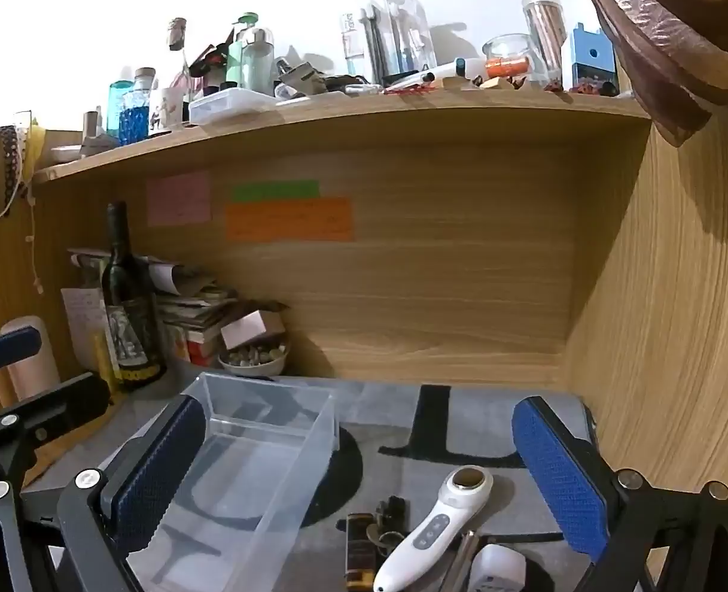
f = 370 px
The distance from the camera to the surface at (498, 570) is 18.4 centimetres.
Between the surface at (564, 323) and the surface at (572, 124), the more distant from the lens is the surface at (564, 323).
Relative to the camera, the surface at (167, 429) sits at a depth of 8.4 centimetres.
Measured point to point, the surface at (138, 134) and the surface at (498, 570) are 54.6 centimetres apart.
